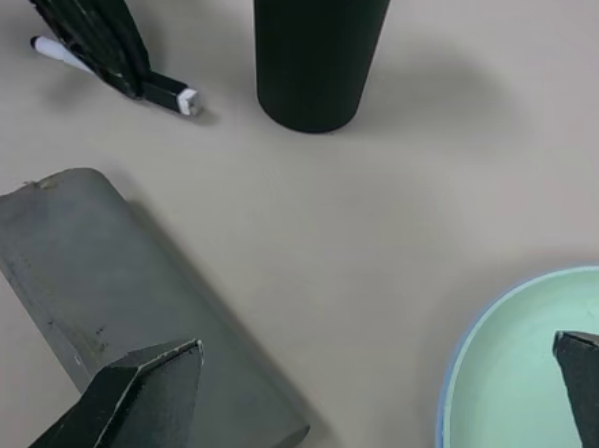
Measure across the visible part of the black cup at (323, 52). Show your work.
Physical size: about 6.0 cm
Edge pixels: (256, 52), (373, 52)
Size in pixels = 373 - 256 = 117 px
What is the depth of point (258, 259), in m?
0.258
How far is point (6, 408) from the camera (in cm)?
21.1
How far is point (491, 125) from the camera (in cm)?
32.9
